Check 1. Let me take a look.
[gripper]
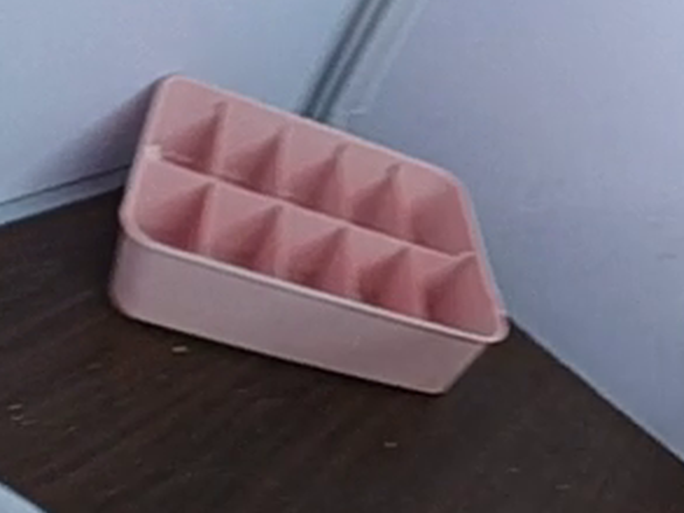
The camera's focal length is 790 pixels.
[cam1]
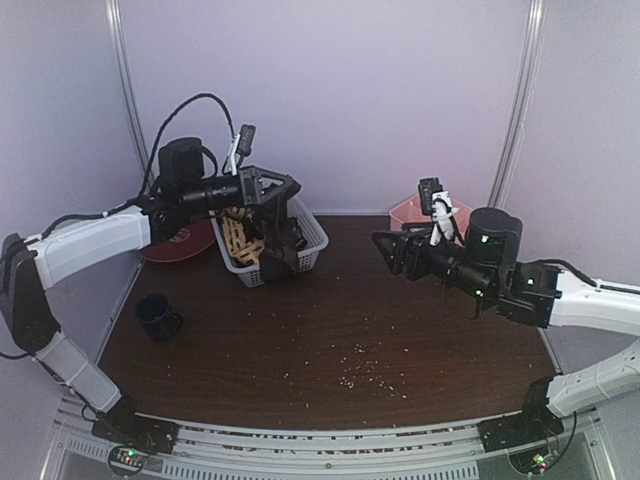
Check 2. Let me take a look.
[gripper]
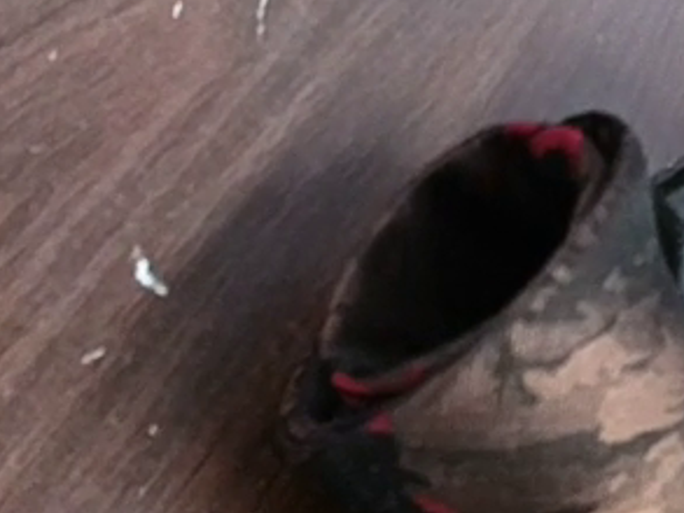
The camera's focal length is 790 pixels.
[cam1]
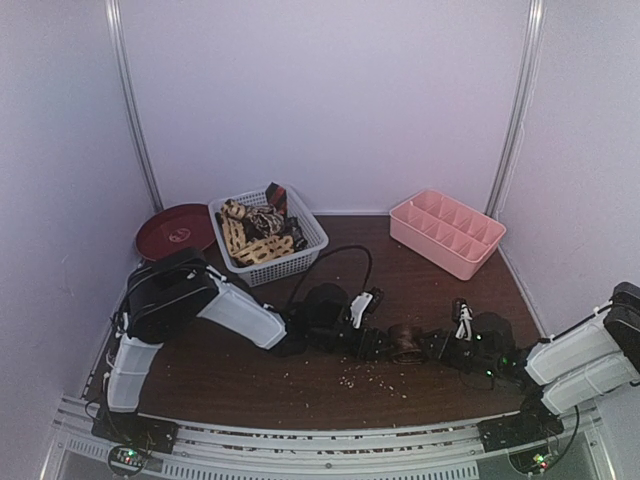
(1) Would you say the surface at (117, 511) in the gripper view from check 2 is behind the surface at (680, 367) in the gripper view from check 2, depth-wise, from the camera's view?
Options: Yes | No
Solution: Yes
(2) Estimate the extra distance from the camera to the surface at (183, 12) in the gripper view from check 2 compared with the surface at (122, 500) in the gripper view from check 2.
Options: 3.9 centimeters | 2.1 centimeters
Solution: 3.9 centimeters
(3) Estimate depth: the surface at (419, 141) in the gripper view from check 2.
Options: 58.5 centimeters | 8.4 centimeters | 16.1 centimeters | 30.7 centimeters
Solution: 16.1 centimeters
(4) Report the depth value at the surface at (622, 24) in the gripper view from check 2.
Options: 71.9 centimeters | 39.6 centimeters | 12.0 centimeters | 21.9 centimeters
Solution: 21.9 centimeters
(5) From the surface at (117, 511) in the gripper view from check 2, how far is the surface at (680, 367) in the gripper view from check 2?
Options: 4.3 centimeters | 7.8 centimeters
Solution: 7.8 centimeters
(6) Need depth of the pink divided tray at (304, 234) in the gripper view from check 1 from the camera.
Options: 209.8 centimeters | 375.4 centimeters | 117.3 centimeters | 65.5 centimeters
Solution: 65.5 centimeters
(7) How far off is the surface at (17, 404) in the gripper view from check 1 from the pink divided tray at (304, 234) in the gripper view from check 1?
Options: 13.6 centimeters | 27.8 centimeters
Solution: 27.8 centimeters
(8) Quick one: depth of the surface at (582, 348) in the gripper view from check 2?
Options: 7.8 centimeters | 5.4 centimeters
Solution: 7.8 centimeters
